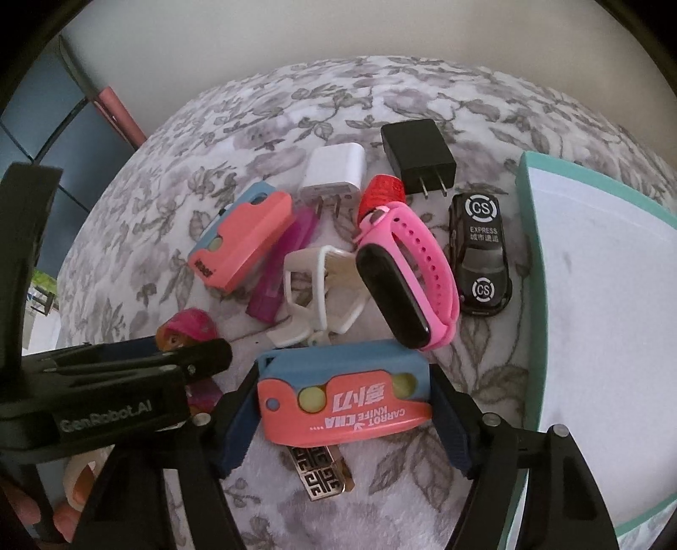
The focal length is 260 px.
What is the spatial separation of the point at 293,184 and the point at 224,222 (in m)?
0.077

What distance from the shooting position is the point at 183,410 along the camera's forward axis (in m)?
0.071

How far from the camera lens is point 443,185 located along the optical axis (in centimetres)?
14.4

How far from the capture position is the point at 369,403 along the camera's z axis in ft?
0.298

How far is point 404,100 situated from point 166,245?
0.283 meters

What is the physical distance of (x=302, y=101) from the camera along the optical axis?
26.1 cm

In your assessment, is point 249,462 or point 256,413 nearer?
point 256,413

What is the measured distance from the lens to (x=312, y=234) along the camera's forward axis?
0.543ft

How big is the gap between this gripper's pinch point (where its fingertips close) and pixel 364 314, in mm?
31

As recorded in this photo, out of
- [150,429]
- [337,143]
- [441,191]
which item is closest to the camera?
[150,429]

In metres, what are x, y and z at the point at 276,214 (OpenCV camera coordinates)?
(-0.037, -0.047, 0.136)

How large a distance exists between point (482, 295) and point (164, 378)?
135mm

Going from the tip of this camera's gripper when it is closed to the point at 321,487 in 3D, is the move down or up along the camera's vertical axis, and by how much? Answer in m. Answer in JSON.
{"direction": "down", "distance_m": 0.048}

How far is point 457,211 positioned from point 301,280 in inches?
3.85

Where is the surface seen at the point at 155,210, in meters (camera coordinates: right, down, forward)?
(-0.232, -0.108, 0.248)

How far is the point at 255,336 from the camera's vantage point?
0.483 feet

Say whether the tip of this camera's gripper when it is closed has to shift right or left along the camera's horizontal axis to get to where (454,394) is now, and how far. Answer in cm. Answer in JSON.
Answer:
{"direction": "right", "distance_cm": 3.8}

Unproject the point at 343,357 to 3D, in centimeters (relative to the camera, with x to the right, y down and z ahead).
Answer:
(0.0, 2.2, 9.3)

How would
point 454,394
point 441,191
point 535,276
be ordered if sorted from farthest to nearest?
point 441,191, point 535,276, point 454,394

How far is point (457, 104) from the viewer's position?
191 mm

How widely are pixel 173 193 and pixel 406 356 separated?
31.5cm

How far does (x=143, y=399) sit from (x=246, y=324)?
93 mm

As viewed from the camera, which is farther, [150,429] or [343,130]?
[343,130]

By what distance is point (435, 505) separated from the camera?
0.294 ft

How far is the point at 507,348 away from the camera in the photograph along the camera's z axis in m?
0.111

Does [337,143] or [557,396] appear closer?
[557,396]

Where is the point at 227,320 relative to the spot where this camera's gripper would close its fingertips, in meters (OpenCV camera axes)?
(-0.076, -0.022, 0.027)
